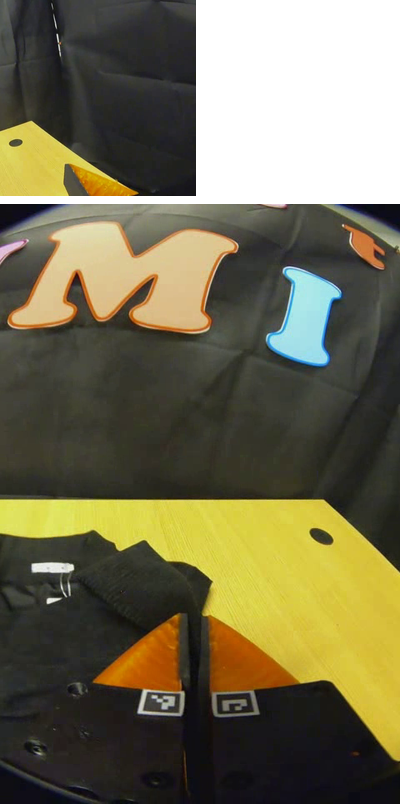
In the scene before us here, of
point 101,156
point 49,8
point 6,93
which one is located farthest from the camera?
point 101,156

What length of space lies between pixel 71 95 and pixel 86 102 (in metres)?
0.108

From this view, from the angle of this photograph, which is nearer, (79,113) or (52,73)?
(52,73)

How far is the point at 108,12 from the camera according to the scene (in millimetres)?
690

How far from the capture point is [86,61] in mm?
852

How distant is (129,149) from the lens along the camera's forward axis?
0.847 m

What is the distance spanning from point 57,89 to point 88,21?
1.479 feet

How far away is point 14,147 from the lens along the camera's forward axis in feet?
1.668

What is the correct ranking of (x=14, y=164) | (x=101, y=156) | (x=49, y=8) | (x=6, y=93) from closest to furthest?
(x=14, y=164)
(x=6, y=93)
(x=49, y=8)
(x=101, y=156)

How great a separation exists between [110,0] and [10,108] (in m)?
0.754

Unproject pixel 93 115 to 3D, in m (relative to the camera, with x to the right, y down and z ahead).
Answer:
(-0.023, 0.108, 0.931)

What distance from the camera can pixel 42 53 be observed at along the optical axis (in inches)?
30.98

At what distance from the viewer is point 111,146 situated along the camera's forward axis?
0.909m

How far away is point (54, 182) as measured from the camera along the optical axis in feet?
1.187

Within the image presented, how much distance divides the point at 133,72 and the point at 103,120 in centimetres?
33.5

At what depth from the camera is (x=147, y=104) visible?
0.738m

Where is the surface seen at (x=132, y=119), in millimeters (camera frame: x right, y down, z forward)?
(177, 110, 802)

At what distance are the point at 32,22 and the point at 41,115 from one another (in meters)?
0.559

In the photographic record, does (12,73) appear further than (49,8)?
No

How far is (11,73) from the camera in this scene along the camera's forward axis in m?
0.671

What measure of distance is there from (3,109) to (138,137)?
26.62 inches

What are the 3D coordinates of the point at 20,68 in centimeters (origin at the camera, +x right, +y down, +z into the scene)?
(-34.8, -16.2, 70.5)

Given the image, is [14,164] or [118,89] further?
[118,89]
